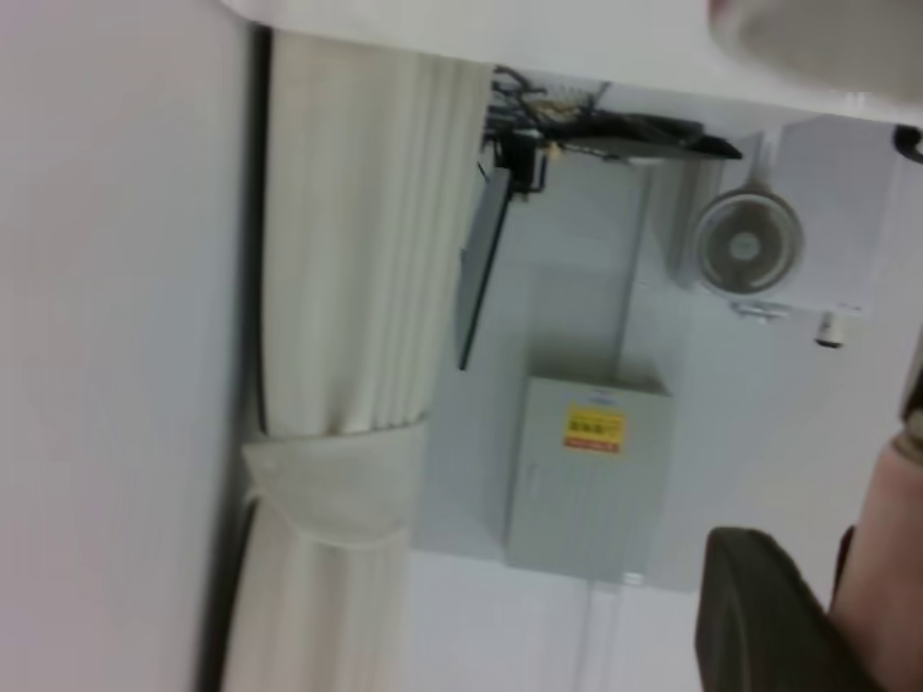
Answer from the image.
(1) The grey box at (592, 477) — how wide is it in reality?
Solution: Looks like 0.6 m.
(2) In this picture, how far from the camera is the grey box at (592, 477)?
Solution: 3.4 m.
